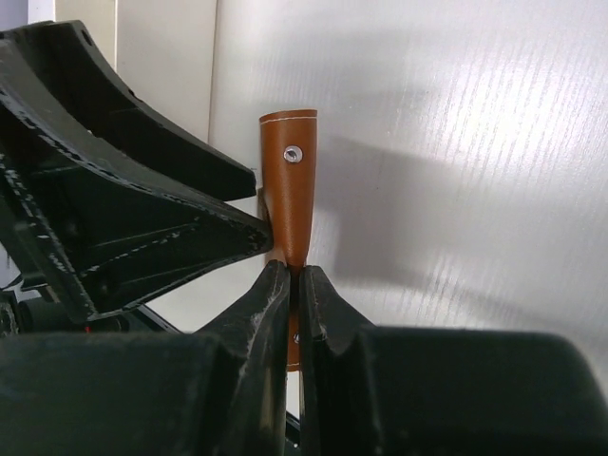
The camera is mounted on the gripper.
1. Does pixel (277,106) appear closer to the camera than pixel (365,137) in this picture? Yes or no?
no
2. Distance of pixel (64,171) from the lens? Roughly is fine.
120 mm
3. From where the camera is, is pixel (541,291) the more distant one compared to pixel (255,84)? Yes or no?
no
4. How far does pixel (269,279) lie from the point of view of this shot? Roughly is fine.
114 mm
5. Find the depth of pixel (153,122). Roughly is fine.
180 mm
6. Length of the straight line joining pixel (255,84) and pixel (269,279)? Roughly is fine.
190 mm
